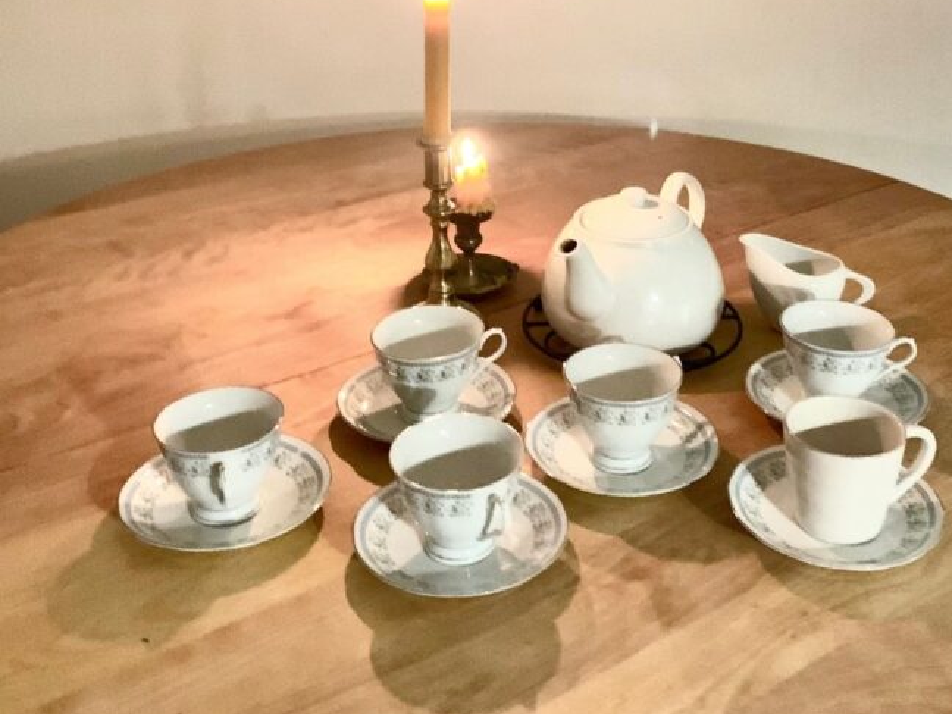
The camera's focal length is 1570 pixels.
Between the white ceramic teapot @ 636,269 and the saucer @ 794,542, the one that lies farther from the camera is the white ceramic teapot.
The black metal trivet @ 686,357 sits 4 feet from the camera.
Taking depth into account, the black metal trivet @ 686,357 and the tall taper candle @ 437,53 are 1 foot apart.
